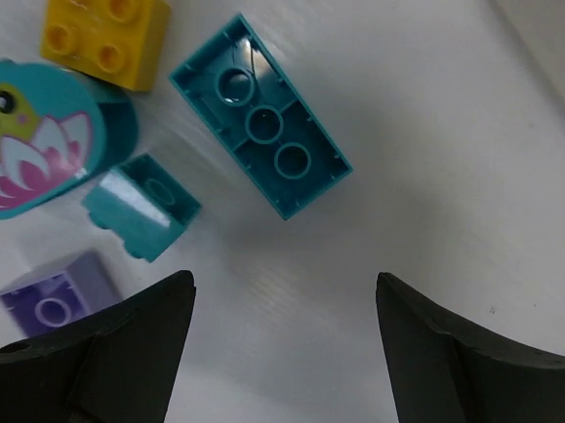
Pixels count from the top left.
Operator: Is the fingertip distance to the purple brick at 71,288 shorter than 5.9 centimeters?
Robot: no
